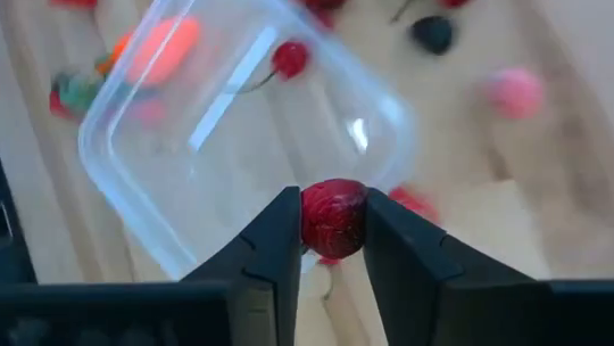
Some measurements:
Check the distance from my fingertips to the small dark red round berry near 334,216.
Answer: 18 mm
